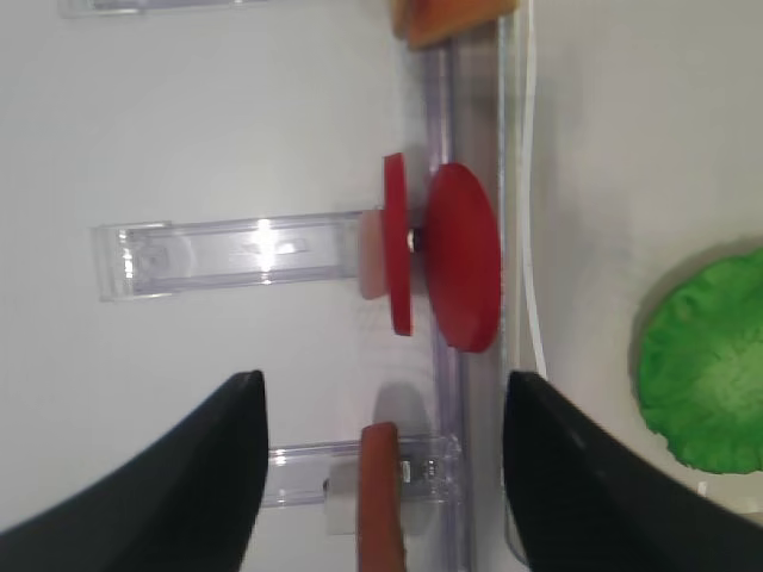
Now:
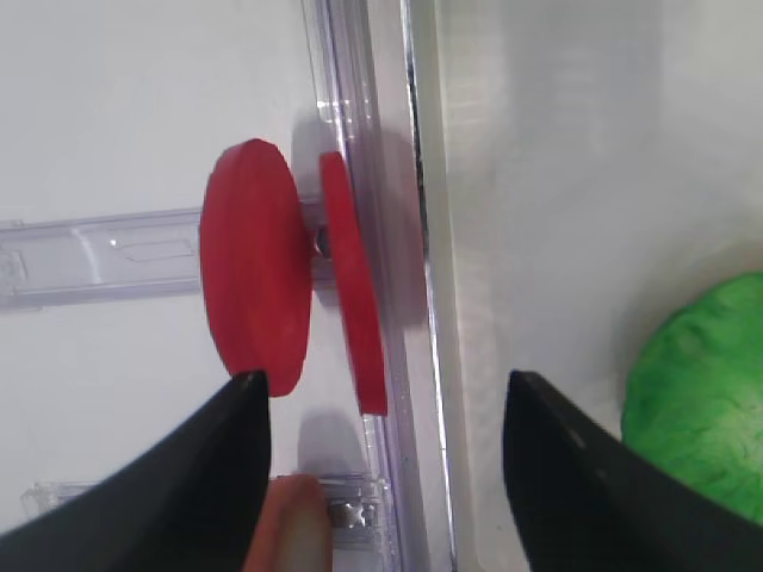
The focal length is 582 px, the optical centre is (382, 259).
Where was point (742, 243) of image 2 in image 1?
[714, 243]
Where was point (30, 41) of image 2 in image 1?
[200, 83]
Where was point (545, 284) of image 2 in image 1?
[577, 273]
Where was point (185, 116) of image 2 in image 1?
[315, 142]
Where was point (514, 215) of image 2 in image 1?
[555, 220]
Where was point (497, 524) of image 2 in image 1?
hidden
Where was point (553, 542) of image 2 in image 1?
on the gripper
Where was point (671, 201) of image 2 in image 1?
[665, 212]
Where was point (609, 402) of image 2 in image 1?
[623, 366]
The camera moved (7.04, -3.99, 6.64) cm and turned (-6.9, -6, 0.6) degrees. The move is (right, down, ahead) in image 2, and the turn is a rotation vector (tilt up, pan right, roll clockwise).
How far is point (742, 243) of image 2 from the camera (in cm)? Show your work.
Match in image 1: (714, 243)
Lens distortion: small
Without the rotation = (714, 243) rotated by (6.9, 6, -0.6) degrees = (804, 164)
Parallax in y = 164 − 243 = -79 px
Pixels from centre = 164 − 259 = -95 px
Depth = (focal length × move down − pixels from centre × move ahead) / parallax = (582 × (-3.99) − (-95) × 6.64) / (-79) = (-2322.18 − (-630.8)) / (-79) = -1691.38 / (-79) = 21.4 cm
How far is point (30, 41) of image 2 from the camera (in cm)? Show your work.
Match in image 1: (200, 83)
Lens distortion: small
Without the rotation = (200, 83) rotated by (6.9, 6, -0.6) degrees = (256, 11)
Parallax in x = 256 − 30 = 226 px
Pixels from centre = 256 − 382 = -126 px
Depth = (focal length × move right − pixels from centre × move ahead) / parallax = (582 × 7.04 − (-126) × 6.64) / 226 = (4097.28 − (-836.64)) / 226 = 4933.92 / 226 = 21.8 cm
